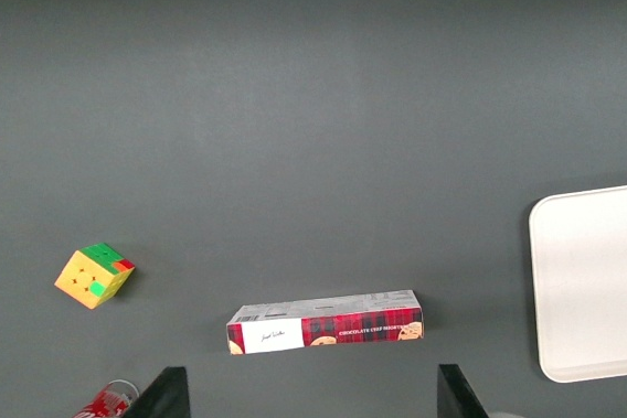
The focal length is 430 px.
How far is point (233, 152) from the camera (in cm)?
57.1
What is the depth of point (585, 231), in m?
0.577
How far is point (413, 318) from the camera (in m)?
0.508
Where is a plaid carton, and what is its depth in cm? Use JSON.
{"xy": [383, 317], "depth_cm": 50.8}
